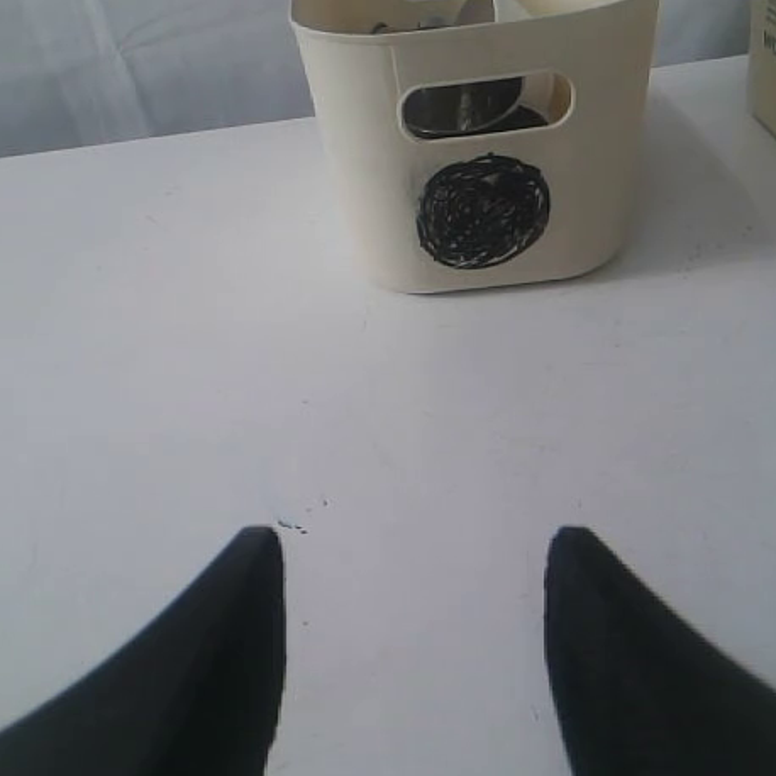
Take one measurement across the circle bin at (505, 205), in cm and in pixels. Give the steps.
Actual span ≈ 15.3 cm
Opposite edges: (324, 144), (637, 144)
Span in pixels = 637 - 324 = 313 px
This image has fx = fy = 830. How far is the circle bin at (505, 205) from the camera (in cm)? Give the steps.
Depth = focal length · actual span / span in pixels = 830 · 15.3 / 313 = 40.6 cm
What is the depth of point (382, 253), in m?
0.439
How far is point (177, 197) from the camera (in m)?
0.600
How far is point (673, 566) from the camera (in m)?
0.296
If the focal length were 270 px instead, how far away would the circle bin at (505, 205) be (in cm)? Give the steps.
Depth = focal length · actual span / span in pixels = 270 · 15.3 / 313 = 13.2 cm
